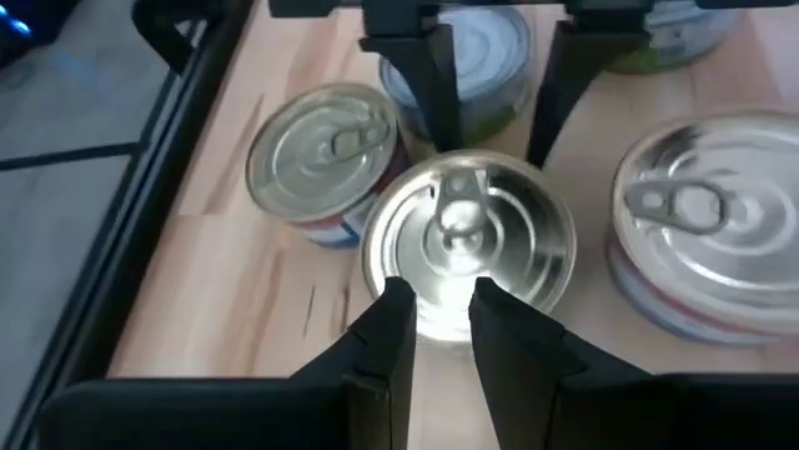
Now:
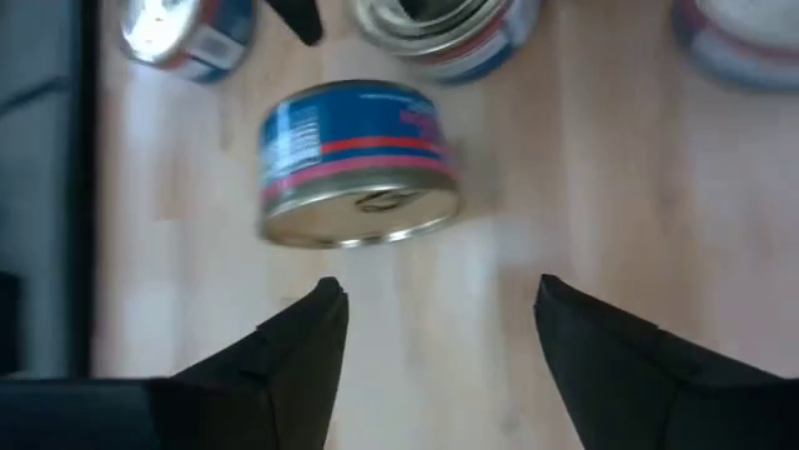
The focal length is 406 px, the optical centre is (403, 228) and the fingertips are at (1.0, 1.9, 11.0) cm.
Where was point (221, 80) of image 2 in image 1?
[350, 248]
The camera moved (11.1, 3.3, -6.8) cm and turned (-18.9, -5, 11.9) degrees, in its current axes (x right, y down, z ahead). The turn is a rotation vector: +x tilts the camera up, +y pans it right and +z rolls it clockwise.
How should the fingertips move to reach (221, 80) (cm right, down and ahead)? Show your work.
In image 1: (350, 248)
Lens distortion: small
Without the rotation = (350, 248) rotated by (18.9, 5, -11.9) degrees = (376, 120)
Disparity in x = 376 - 221 = 155 px
Pixels from centre = 376 - 403 = -27 px
Depth = (focal length * move right - pixels from centre * move ahead) / disparity = (406 * 11.1 - (-27) * (-6.8)) / 155 = (4506.6 - 183.6) / 155 = 4323 / 155 = 27.9 cm
Right of the camera ~ -12.6 cm
Down from the camera ~ -10.3 cm
From the fingertips = (right, down, depth) - fingertips = (-12.6, -10.3, 27.9) - (1.0, 1.9, 11.0) = (-13.6, -12.2, 16.9) cm
Between the fingers? no
